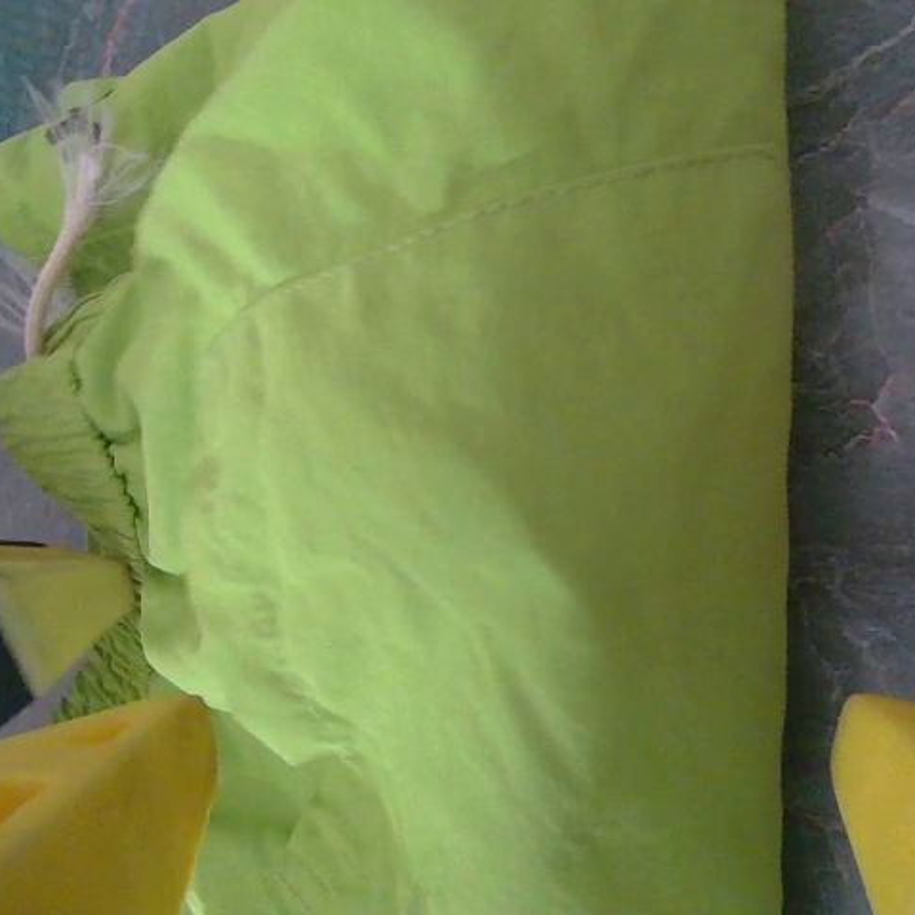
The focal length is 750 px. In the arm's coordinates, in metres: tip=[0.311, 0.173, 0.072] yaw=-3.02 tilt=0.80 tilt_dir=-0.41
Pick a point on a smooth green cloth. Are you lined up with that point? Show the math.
Smooth green cloth: at (477, 420)
Where the gripper would land if lowered straight down: (597, 695)
Gap right in the picture ~ -0.014 m
Gap up in the picture ~ 0.038 m
Picture right, in the arm's axes = (cos(yaw), sin(yaw)) = (cos(-3.02), sin(-3.02)) = (-0.993, -0.121)
Picture up, in the arm's axes = (-sin(yaw), cos(yaw)) = (0.121, -0.993)
Move = gap right * picture right + gap up * picture up = -0.014 * (-0.993, -0.121) + 0.038 * (0.121, -0.993) = (0.018, -0.036) m
Target = tip + move = (0.311, 0.173) + (0.018, -0.036) = (0.329, 0.137) m
Distance to move = sqrt(0.018**2 + (-0.036)**2) = 0.040 m
Lined up (within 0.02 m)? 0.040 >= 0.02, so no
